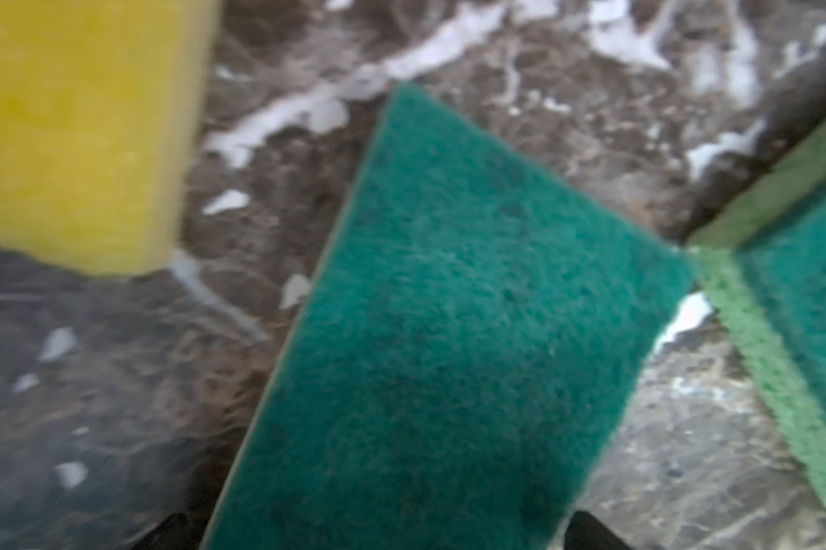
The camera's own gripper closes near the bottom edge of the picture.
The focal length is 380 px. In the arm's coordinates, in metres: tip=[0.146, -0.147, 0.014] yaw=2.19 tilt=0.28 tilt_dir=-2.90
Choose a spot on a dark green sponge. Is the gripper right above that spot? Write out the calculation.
Dark green sponge: at (429, 371)
Where the gripper would land: (368, 510)
Offset right in the image ≈ 0.013 m
Offset up in the image ≈ 0.040 m
Image right, in the arm's axes = (cos(yaw), sin(yaw)) = (cos(2.19), sin(2.19)) = (-0.580, 0.814)
Image up, in the arm's axes = (-sin(yaw), cos(yaw)) = (-0.814, -0.580)
Move = offset right * image right + offset up * image up = 0.013 * (-0.580, 0.814) + 0.040 * (-0.814, -0.580) = (-0.040, -0.013) m
New position = tip + move = (0.146, -0.147) + (-0.040, -0.013) = (0.106, -0.160) m
Length of the move = sqrt((-0.040)^2 + (-0.013)^2) = 0.042 m
Lined up (within 0.02 m)? 0.042 >= 0.02, so no
